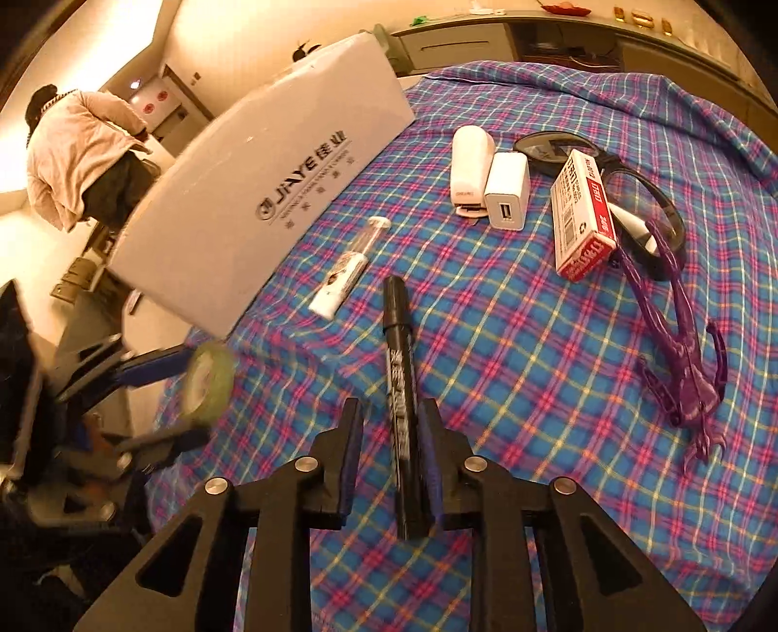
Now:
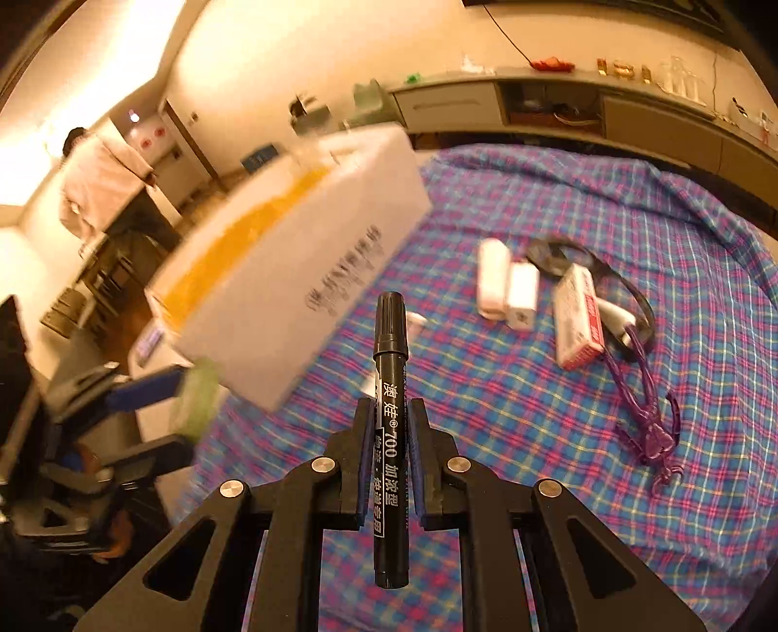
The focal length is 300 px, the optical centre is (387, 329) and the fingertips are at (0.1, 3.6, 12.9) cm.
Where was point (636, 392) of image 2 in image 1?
[665, 319]
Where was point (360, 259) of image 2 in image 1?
[321, 166]
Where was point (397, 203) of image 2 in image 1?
[367, 106]
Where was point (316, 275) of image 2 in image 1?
[267, 183]
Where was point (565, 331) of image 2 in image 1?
[564, 227]
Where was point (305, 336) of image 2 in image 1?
[260, 255]
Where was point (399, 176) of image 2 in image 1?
[370, 78]
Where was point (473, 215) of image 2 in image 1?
[461, 121]
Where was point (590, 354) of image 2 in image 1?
[597, 251]
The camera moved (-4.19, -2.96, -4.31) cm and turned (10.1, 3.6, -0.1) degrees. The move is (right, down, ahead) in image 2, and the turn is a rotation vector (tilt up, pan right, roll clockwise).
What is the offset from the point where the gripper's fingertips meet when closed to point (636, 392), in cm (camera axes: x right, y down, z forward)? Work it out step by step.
In image 1: (665, 319)
Lens distortion: too large to triangulate
Depth by eye ~ 14.8 cm
Right of the camera ~ 16.9 cm
Down from the camera ~ 4.3 cm
From the fingertips = (right, down, depth) - fingertips = (16.9, 4.3, 14.8) - (0.1, 3.6, 12.9) = (16.8, 0.7, 1.9) cm
Would closing now pinch that exact spot? no
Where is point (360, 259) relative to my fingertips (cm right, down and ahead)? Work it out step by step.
In image 1: (321, 166)
Lens distortion: too large to triangulate
Depth by eye ~ 28.2 cm
Right of the camera ~ -2.7 cm
Down from the camera ~ -6.7 cm
From the fingertips = (right, down, depth) - fingertips = (-2.7, -6.7, 28.2) - (0.1, 3.6, 12.9) = (-2.8, -10.3, 15.3) cm
Would closing now pinch that exact spot? no
